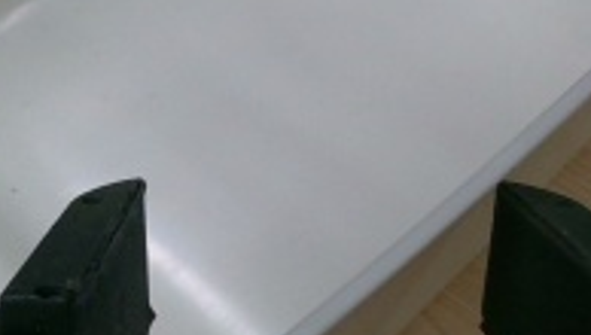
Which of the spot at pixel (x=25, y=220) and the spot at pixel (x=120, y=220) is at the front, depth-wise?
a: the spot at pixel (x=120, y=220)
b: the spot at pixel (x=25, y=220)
a: the spot at pixel (x=120, y=220)

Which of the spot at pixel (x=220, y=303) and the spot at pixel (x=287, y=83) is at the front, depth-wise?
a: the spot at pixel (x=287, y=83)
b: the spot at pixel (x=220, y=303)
b: the spot at pixel (x=220, y=303)

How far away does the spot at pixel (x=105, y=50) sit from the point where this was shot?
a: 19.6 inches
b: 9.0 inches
b: 9.0 inches

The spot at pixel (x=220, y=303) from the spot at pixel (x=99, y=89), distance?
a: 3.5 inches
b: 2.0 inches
a: 3.5 inches

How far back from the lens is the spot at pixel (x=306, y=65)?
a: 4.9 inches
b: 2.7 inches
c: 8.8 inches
c: 8.8 inches

